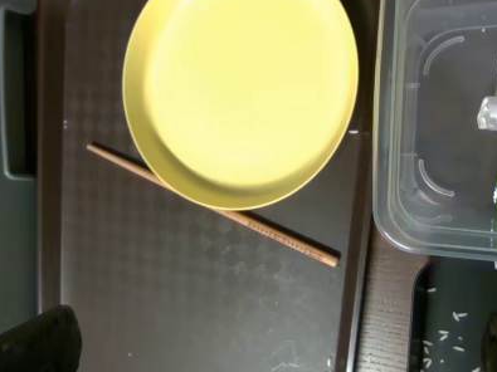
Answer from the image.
fingertips to the thin wooden chopstick at (288, 240) along approach axis: 195 mm
L/R offset to the thin wooden chopstick at (288, 240): 9 mm to the right
